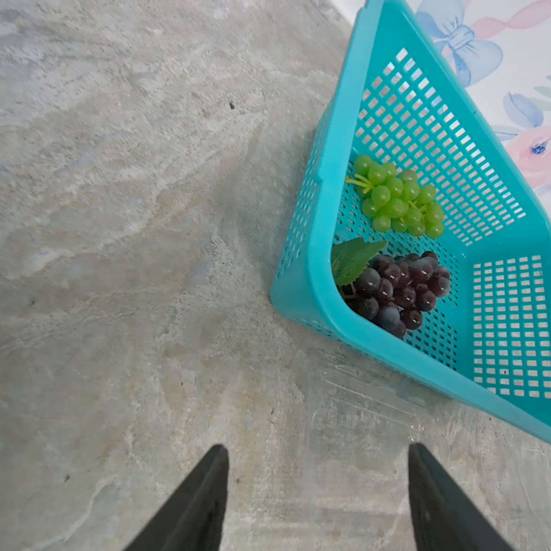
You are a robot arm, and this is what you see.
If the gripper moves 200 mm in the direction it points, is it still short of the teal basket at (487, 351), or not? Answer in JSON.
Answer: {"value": true}
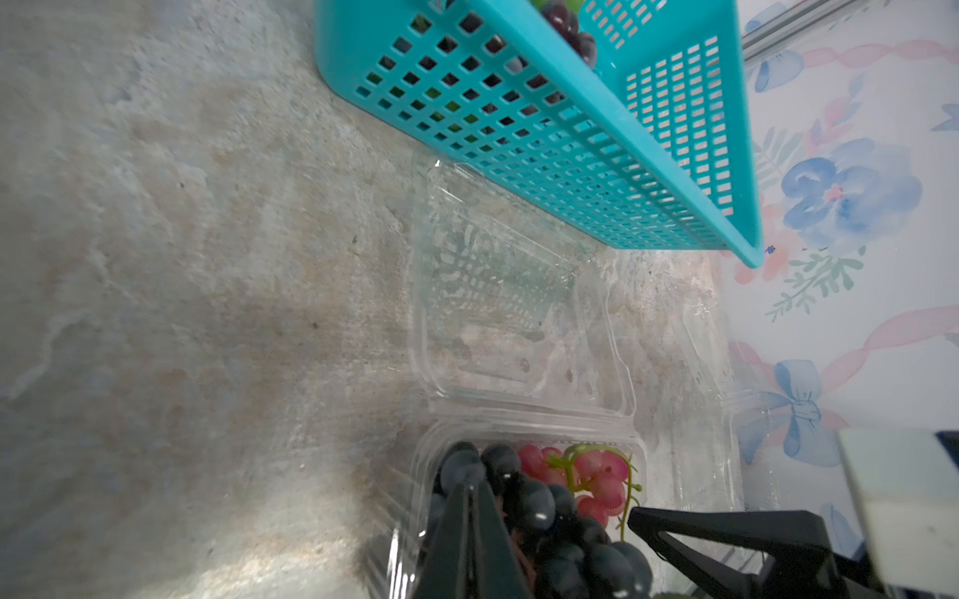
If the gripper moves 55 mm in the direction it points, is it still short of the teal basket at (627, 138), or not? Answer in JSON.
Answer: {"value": true}
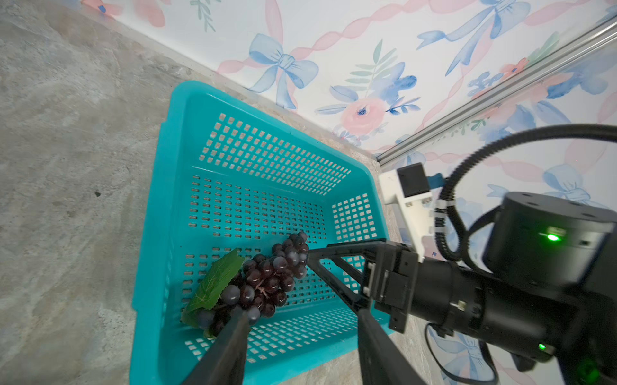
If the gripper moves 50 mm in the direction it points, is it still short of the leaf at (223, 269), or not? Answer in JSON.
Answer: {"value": true}
